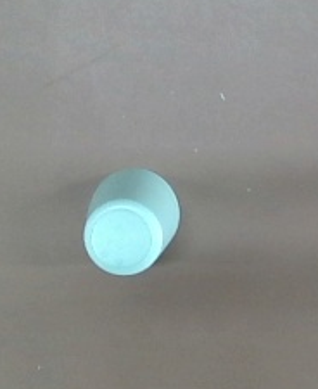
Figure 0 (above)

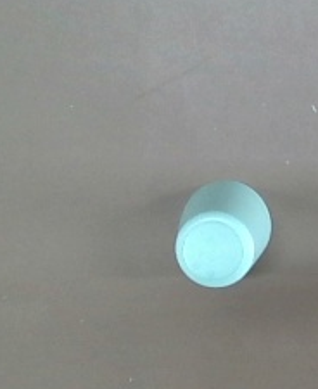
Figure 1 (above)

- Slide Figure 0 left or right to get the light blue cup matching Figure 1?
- Right
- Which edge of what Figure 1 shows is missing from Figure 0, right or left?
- Left
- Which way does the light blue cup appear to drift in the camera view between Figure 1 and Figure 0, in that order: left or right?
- Left
